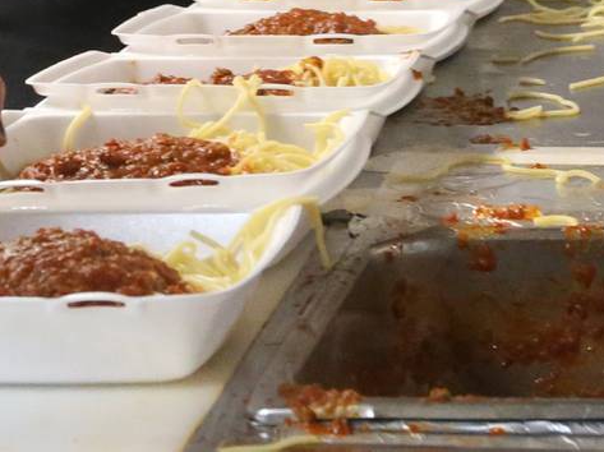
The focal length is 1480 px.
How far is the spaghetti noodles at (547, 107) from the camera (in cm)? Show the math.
Edge pixels: (506, 112), (579, 106)
Actual size ≈ 10.0 cm
Size in pixels = sqrt((579 - 506)^2 + (112 - 106)^2) = 73 px
Distance from the camera = focal length * actual size / size in pixels = 1480 * 10.0 / 73 = 202.7 cm
